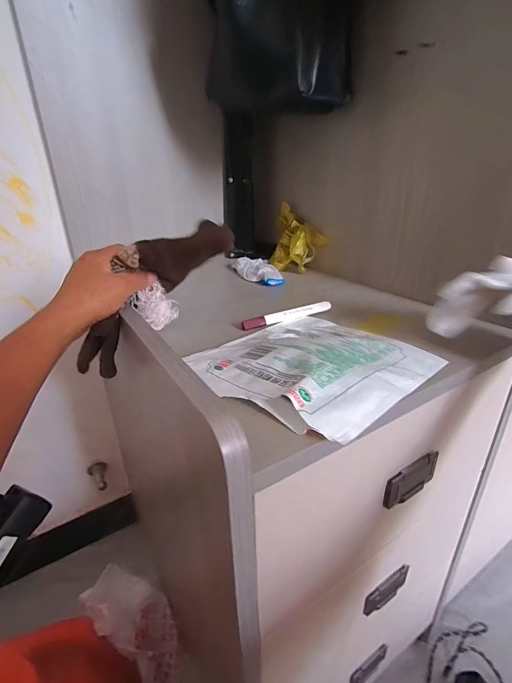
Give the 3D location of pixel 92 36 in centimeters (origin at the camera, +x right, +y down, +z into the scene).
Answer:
(-24.9, -46.4, 54.2)

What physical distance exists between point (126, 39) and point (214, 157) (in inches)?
8.49

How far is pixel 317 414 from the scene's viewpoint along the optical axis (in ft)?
0.843

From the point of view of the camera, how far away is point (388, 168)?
1.666ft

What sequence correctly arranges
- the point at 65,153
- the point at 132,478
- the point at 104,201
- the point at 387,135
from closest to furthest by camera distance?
the point at 387,135, the point at 65,153, the point at 104,201, the point at 132,478

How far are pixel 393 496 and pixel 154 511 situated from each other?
705 millimetres

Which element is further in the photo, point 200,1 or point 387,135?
point 200,1

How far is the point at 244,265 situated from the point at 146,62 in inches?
14.49

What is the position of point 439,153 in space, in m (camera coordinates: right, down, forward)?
(0.229, -0.234, 0.445)

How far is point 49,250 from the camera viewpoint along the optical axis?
61.8 cm

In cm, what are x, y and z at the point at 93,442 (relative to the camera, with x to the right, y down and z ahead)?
(-38.9, 24.0, 85.1)

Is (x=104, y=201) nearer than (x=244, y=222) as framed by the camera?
Yes

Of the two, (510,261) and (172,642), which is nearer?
(510,261)

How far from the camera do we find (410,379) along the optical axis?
0.308m

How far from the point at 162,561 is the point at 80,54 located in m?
0.968

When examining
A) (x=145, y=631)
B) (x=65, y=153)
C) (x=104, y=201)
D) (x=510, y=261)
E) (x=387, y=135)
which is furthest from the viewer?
(x=145, y=631)

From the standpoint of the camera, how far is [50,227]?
0.608 m

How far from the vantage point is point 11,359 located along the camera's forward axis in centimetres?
29.4

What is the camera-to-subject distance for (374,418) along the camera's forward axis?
0.863ft

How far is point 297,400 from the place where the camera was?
0.265m

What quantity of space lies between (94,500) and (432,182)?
3.146ft

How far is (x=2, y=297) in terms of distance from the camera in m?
0.613

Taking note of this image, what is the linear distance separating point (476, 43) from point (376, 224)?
282 millimetres
